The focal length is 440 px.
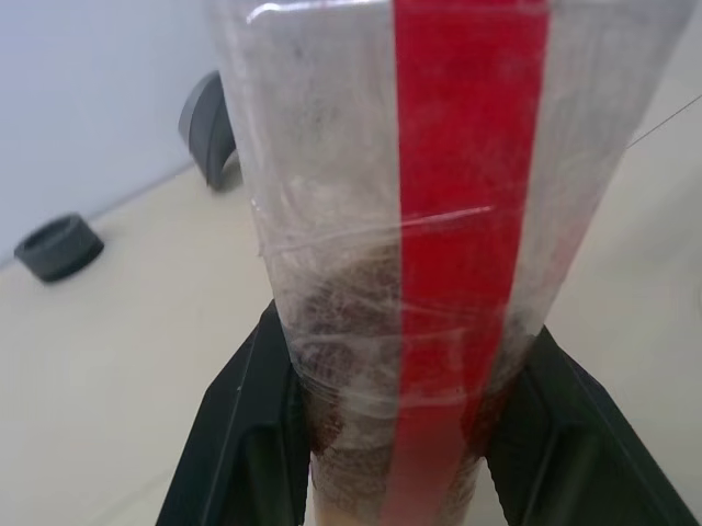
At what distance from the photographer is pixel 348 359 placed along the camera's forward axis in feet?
0.197

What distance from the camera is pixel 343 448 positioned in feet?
0.220

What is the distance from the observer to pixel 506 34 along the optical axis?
2.24 inches

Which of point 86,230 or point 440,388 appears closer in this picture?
point 440,388

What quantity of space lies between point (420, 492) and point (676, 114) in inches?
13.67

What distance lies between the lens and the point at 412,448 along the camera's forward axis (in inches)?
2.51

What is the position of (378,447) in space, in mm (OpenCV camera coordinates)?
(4, 27, 65)

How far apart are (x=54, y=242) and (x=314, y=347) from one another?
1.379 feet

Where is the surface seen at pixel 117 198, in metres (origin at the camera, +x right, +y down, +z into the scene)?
(-0.259, -0.074, 0.475)

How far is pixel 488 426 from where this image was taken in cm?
6.6

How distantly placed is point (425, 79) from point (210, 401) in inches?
2.14

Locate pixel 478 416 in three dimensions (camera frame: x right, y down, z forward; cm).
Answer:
(1.9, 2.3, 6.4)

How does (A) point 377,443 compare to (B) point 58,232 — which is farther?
(B) point 58,232

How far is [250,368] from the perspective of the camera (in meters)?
0.063

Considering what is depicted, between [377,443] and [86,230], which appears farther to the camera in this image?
[86,230]

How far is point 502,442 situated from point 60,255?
0.437 m

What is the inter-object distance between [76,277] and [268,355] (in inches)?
16.59

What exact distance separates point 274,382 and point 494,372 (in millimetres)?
31

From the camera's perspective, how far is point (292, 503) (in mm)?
63

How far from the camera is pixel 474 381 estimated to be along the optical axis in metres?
0.060

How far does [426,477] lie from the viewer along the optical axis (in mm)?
67
